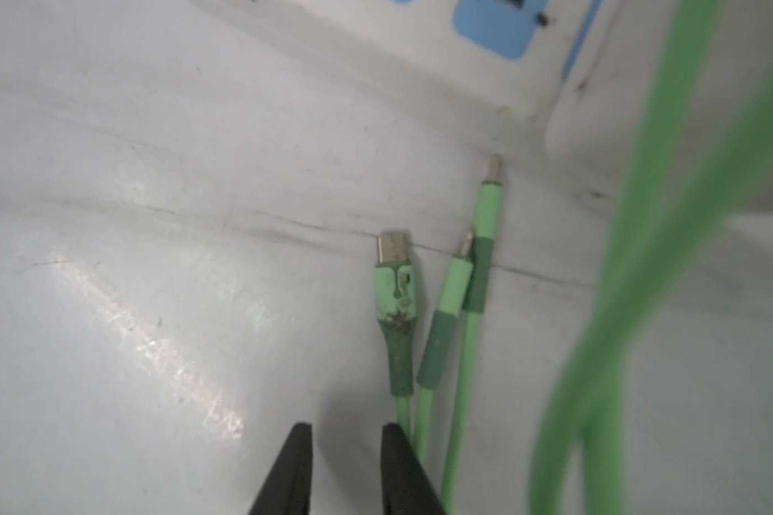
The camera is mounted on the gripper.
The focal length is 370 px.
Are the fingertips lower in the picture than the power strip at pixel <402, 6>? yes
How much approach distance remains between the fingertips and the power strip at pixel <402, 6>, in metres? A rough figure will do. approx. 0.02 metres
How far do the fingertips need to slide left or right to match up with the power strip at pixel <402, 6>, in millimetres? right 10 millimetres
